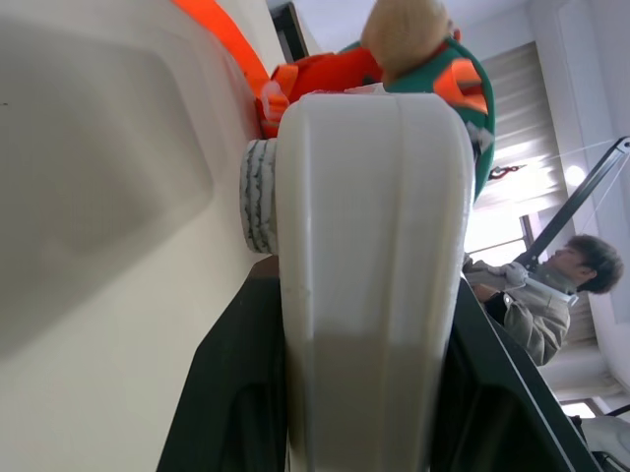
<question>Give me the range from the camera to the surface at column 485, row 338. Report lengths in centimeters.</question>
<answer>6.0 centimeters</answer>
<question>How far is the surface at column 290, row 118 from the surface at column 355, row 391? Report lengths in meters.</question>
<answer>0.045 meters</answer>
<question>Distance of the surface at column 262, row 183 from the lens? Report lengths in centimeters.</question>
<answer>6.9 centimeters</answer>
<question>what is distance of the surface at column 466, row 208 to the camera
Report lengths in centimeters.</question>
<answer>6.0 centimeters</answer>
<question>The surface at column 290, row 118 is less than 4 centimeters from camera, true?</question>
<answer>No</answer>
